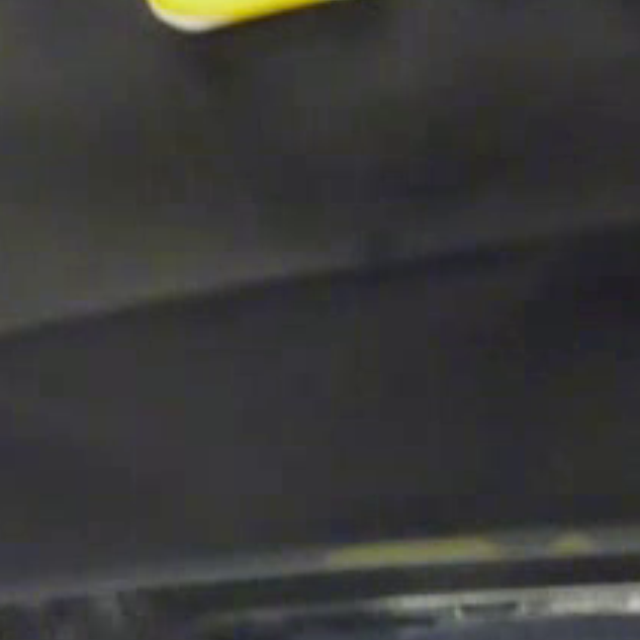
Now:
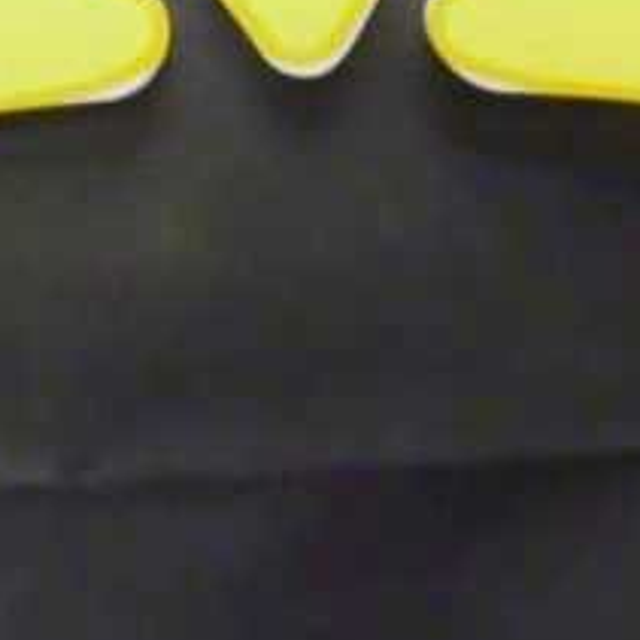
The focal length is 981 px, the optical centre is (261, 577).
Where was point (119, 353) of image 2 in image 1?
[405, 168]
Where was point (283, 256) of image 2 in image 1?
[511, 85]
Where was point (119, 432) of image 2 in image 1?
[415, 225]
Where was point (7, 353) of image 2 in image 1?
[320, 177]
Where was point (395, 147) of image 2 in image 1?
out of view
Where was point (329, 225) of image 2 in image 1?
[539, 60]
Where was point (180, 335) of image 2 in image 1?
[447, 150]
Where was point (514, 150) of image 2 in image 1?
out of view
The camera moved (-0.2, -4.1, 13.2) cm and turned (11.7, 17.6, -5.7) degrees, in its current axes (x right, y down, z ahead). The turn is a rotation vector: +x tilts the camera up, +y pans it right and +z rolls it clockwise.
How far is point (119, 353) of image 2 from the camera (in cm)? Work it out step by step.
Match in image 1: (405, 168)
Lens distortion: too large to triangulate
Depth ≈ 36.8 cm
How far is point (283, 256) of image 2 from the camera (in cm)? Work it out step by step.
Match in image 1: (511, 85)
Lens distortion: too large to triangulate
Depth ≈ 35.2 cm
